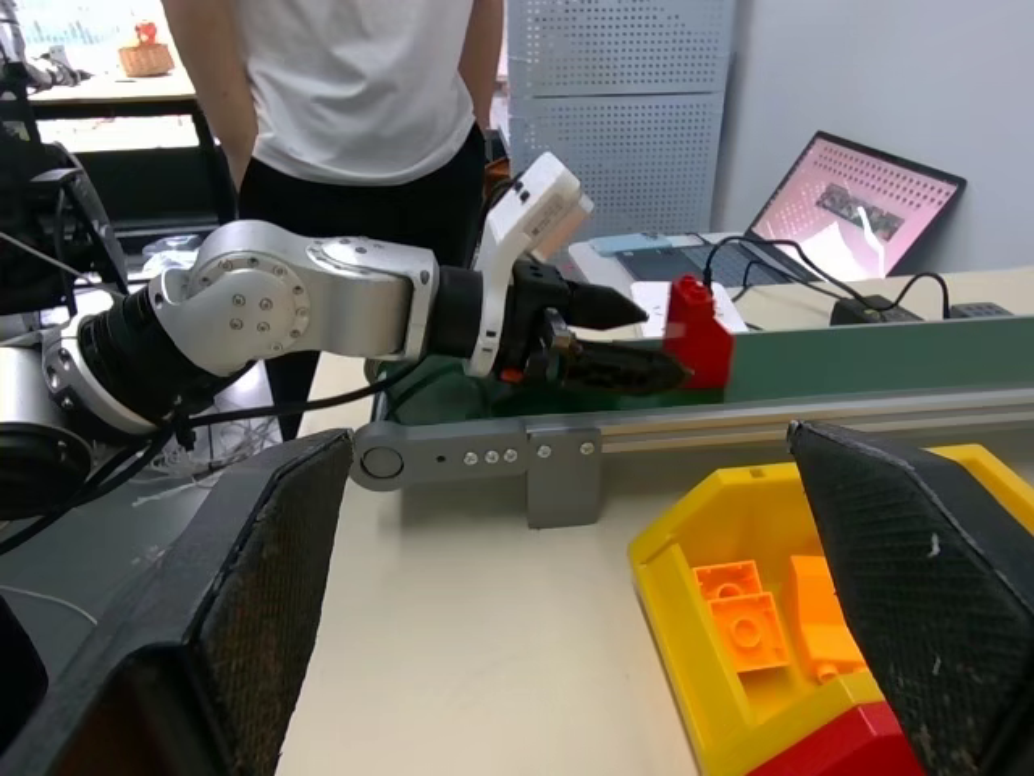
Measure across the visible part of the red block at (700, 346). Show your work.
Physical size ≈ 6.2 cm
Opposite edges: (672, 290), (720, 387)
Size in pixels = √((720 - 672)² + (387 - 290)²) = 108 px
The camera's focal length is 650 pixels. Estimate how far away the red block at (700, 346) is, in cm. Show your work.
Depth = focal length × physical size / size in pixels = 650 × 6.2 / 108 = 37.3 cm
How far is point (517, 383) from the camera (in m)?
0.373
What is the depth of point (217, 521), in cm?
6.9
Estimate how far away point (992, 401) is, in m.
0.360
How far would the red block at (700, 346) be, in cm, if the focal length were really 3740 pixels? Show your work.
Depth = focal length × physical size / size in pixels = 3740 × 6.2 / 108 = 214.7 cm
